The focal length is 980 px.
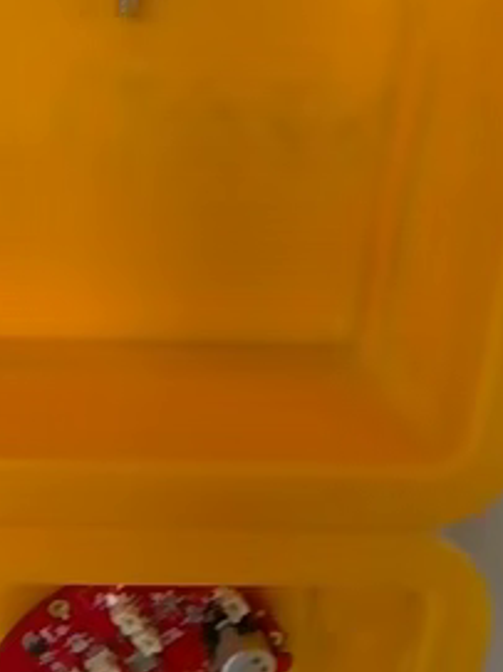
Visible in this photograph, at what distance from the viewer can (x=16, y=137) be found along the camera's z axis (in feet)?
0.796

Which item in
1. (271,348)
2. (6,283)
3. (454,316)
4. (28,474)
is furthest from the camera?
(271,348)

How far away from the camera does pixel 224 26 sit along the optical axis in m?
0.245

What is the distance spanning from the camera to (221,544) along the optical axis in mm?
218

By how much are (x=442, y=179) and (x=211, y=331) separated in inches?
2.89

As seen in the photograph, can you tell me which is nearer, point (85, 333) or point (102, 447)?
point (102, 447)

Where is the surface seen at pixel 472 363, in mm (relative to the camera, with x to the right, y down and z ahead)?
(47, 6, 223)

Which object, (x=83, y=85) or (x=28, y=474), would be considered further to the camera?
(x=83, y=85)

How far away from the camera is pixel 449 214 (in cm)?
23.4

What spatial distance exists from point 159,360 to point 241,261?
3.5 cm

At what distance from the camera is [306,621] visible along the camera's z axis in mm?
308

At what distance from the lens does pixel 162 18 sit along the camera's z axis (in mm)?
241

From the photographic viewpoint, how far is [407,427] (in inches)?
9.43

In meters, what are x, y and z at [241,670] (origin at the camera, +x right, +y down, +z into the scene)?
(-0.003, 0.096, 0.281)

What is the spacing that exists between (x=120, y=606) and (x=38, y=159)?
12.6 cm

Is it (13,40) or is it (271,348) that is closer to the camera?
(13,40)

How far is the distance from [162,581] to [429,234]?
10.4 centimetres

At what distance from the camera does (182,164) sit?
0.254m

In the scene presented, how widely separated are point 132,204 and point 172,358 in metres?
0.043

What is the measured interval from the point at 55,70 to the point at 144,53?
2.3 cm

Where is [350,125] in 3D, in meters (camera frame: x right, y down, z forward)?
(0.025, -0.055, 0.261)

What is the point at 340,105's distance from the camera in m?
0.258

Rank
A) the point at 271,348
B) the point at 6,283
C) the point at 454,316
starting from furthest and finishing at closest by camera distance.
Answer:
the point at 271,348 → the point at 6,283 → the point at 454,316
